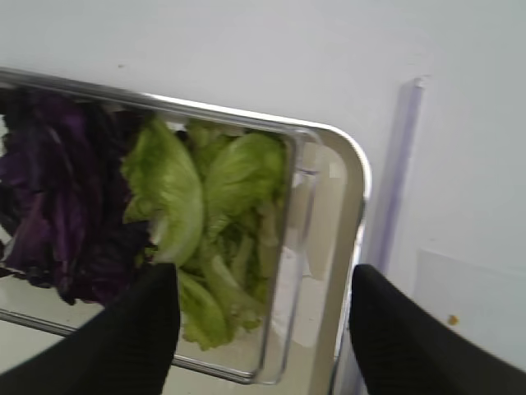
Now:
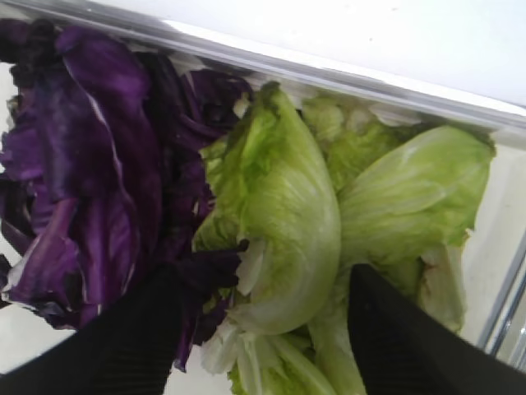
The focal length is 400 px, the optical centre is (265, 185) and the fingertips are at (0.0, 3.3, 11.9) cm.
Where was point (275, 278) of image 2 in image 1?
[172, 231]
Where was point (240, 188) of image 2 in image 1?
[138, 173]
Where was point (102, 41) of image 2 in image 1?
[56, 98]
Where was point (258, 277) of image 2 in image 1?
[162, 232]
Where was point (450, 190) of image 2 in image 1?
[257, 166]
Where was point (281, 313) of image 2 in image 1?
[178, 252]
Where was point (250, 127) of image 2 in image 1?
[138, 137]
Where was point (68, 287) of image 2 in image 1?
[45, 254]
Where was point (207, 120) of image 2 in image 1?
[126, 141]
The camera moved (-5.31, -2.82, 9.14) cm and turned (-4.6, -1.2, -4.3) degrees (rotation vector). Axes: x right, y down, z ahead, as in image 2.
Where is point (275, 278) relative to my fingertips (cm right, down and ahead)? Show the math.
Same point in image 1: (172, 231)
Lens distortion: small
Corrected for the turn = (172, 231) rotated by (4.6, 1.2, 4.3) degrees = (179, 192)
Disparity in x = 179 - 275 = -96 px
Pixels from centre = 179 - 265 = -86 px
Depth = (focal length * move right - pixels from centre * move ahead) / disparity = (400 * (-5.31) - (-86) * 9.14) / (-96) = (-2124 - (-786.04)) / (-96) = -1337.96 / (-96) = 13.9 cm
Right of the camera = (x - centre x) * depth / focal length = (275 - 265) * 13.9 / 400 = 0.3 cm
Down from the camera = (y - centre y) * depth / focal length = (278 - 185) * 13.9 / 400 = 3.2 cm
Offset = (right, down, depth) - fingertips = (0.3, 3.2, 13.9) - (0.0, 3.3, 11.9) = (0.3, -0.1, 2.0) cm
Would closing now pinch that exact spot? no
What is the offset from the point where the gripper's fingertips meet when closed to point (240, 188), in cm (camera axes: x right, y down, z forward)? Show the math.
Same point in image 1: (138, 173)
Lens distortion: small
Corrected for the turn = (138, 173) rotated by (4.6, 1.2, 4.3) degrees = (149, 132)
Disparity in x = 149 - 240 = -91 px
Pixels from centre = 149 - 265 = -116 px
Depth = (focal length * move right - pixels from centre * move ahead) / disparity = (400 * (-5.31) - (-116) * 9.14) / (-91) = (-2124 - (-1060.24)) / (-91) = -1063.76 / (-91) = 11.7 cm
Right of the camera = (x - centre x) * depth / focal length = (240 - 265) * 11.7 / 400 = -0.7 cm
Down from the camera = (y - centre y) * depth / focal length = (188 - 185) * 11.7 / 400 = 0.1 cm
Offset = (right, down, depth) - fingertips = (-0.7, 0.1, 11.7) - (0.0, 3.3, 11.9) = (-0.7, -3.2, -0.2) cm
Would closing now pinch that exact spot? no
